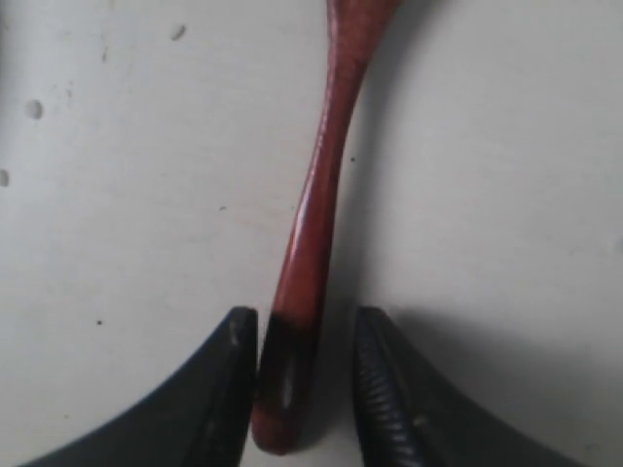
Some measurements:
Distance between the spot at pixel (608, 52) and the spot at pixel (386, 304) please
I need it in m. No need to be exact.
The Euclidean distance from the spot at pixel (608, 52) to the spot at pixel (386, 304) measures 0.09 meters.
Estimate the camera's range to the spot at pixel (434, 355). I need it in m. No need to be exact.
The spot at pixel (434, 355) has a depth from the camera of 0.13 meters.
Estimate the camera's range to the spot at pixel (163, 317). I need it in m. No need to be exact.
The distance between the lens and the spot at pixel (163, 317) is 0.13 meters.
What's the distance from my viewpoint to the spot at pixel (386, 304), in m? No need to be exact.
The spot at pixel (386, 304) is at a depth of 0.13 meters.
